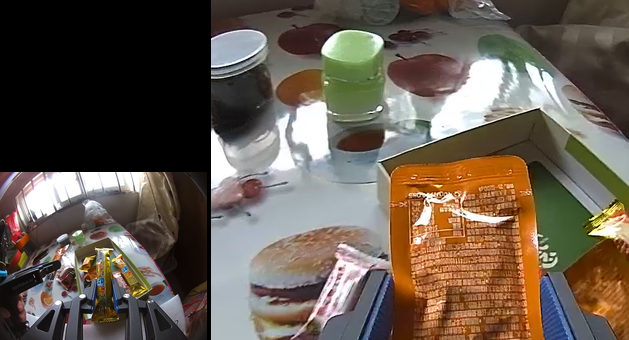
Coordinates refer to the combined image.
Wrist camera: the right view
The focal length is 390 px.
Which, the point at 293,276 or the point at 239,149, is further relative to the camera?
the point at 239,149

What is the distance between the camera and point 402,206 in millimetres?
142

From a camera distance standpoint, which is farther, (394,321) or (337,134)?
(337,134)

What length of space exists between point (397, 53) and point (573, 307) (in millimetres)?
372

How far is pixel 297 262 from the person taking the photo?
9.16 inches

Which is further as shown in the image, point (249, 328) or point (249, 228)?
point (249, 228)

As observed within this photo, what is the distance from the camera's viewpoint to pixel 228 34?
12.41 inches

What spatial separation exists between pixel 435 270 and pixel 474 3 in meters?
0.386

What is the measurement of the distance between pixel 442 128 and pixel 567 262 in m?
0.155

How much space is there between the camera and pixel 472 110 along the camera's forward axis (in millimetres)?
353

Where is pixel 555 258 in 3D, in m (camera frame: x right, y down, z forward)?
(0.090, 0.059, 0.243)

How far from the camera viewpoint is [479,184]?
143mm

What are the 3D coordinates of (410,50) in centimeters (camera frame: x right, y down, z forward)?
(-1.2, -13.5, 42.5)

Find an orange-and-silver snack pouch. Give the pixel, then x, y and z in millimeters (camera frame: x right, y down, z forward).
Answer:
[466, 265], at (15, 32, 126)

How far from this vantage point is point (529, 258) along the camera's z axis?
12.4 cm

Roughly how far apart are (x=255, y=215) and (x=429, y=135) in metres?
0.155

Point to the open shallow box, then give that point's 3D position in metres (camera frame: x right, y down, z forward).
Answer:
(529, 137), at (0.093, -0.029, 0.322)

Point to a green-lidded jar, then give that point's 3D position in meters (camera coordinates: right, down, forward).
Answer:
(352, 75), at (-0.053, -0.074, 0.297)

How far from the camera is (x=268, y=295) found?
0.705 ft

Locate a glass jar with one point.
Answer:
(232, 88)

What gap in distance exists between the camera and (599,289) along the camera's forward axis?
191mm
